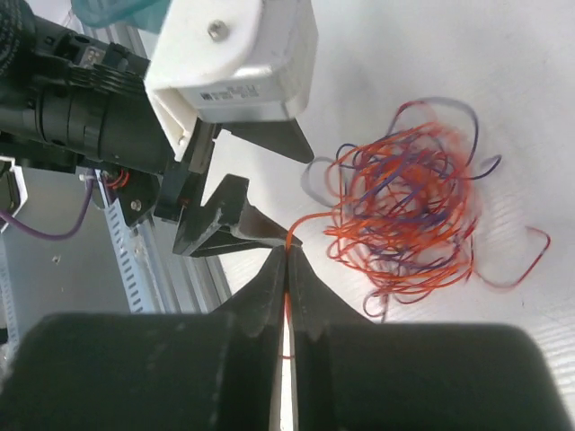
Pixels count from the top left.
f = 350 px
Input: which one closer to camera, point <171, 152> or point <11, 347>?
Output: point <171, 152>
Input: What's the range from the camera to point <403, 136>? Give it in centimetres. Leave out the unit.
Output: 27.1
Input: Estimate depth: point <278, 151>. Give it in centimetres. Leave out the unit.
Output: 27.3
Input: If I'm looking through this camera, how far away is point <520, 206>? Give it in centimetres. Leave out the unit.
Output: 23.0
